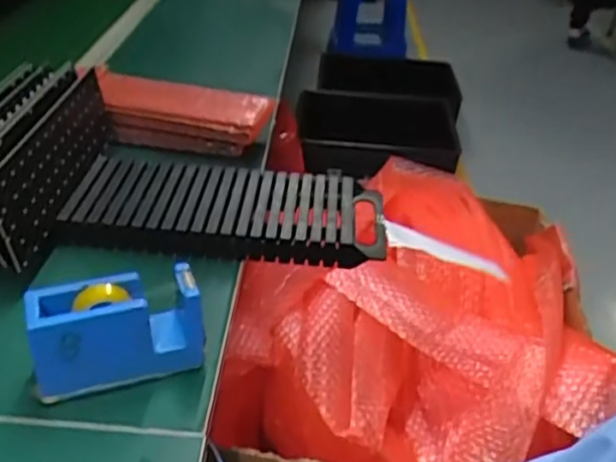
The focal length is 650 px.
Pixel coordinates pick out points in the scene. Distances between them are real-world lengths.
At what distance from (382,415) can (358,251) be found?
0.699ft

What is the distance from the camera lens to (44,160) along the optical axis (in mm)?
645

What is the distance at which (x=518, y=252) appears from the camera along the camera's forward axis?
103.3 cm

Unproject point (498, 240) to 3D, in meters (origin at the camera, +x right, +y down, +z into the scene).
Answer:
(0.310, 0.016, 1.052)

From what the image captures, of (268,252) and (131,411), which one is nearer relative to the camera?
(131,411)

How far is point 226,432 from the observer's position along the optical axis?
0.79m

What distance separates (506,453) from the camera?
0.67m

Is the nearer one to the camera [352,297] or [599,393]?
[599,393]

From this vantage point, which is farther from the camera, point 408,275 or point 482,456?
point 408,275

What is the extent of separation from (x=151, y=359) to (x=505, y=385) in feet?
1.42

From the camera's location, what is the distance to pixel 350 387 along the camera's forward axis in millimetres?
786

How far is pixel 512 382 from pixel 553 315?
0.355 feet

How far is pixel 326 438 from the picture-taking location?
2.450 ft

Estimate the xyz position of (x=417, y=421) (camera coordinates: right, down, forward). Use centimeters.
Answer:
(13.8, 23.9, 81.3)

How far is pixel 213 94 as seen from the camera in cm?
88.4

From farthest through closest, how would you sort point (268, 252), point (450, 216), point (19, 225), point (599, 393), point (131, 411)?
point (450, 216)
point (599, 393)
point (268, 252)
point (19, 225)
point (131, 411)

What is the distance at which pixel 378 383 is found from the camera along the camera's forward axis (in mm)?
803

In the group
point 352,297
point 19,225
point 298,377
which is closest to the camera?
point 19,225

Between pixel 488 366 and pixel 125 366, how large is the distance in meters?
0.46

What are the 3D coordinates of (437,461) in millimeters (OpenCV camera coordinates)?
(154, 274, 769)

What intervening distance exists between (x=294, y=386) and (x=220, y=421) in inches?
3.96

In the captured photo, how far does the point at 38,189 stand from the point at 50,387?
0.727ft

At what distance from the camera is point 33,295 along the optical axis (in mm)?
488
